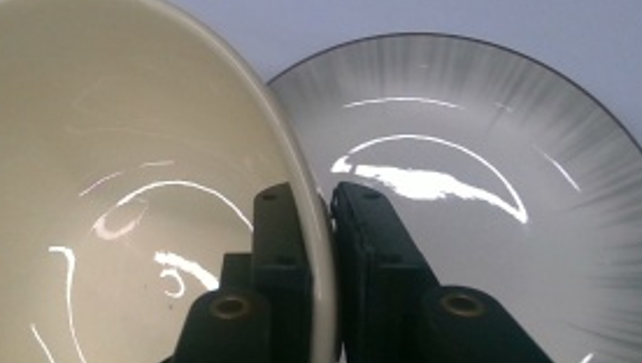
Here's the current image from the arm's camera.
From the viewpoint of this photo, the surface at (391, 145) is 23.1 centimetres away.
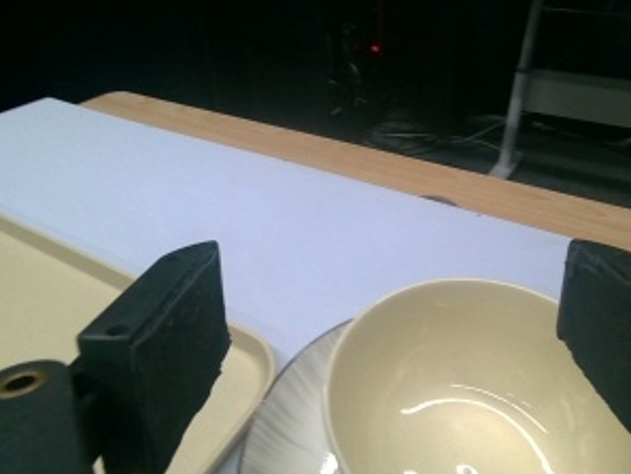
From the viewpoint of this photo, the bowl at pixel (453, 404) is 21.5 centimetres away.
